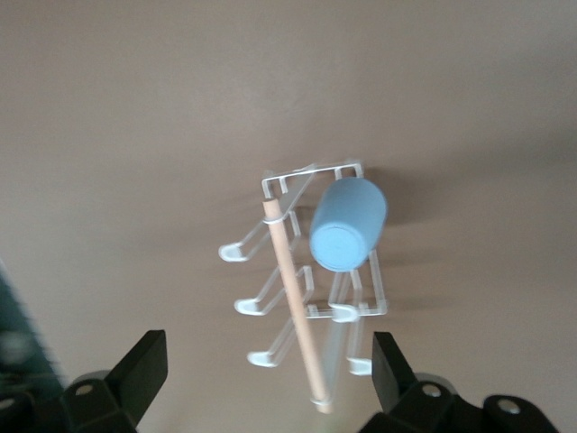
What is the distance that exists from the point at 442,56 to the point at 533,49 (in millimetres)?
88

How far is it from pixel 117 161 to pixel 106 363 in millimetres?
450

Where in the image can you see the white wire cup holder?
(361,306)

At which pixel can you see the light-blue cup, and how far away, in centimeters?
(348, 225), 31.4 centimeters

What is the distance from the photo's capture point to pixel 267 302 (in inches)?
22.43

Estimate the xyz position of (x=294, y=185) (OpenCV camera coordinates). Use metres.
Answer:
(0.004, -0.048, 0.478)

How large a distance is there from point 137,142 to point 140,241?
0.168m

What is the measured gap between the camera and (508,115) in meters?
0.387

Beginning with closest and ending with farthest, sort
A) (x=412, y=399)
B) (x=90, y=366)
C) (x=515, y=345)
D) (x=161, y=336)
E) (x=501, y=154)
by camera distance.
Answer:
1. (x=412, y=399)
2. (x=161, y=336)
3. (x=501, y=154)
4. (x=515, y=345)
5. (x=90, y=366)

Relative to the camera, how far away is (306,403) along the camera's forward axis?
629 millimetres

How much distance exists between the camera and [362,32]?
0.393 meters

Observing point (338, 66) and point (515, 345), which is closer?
point (338, 66)

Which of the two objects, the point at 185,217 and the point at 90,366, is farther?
the point at 90,366

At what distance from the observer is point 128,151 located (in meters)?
0.528

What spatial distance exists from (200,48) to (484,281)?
48.2cm

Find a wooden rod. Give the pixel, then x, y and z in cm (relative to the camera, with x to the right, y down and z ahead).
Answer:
(293, 290), at (0.2, 6.7, 33.6)

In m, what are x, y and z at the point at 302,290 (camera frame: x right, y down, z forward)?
(0.017, 0.109, 0.546)

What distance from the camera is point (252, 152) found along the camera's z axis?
0.479 meters

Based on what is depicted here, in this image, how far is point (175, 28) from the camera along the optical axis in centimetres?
44.4

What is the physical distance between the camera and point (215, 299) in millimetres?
593
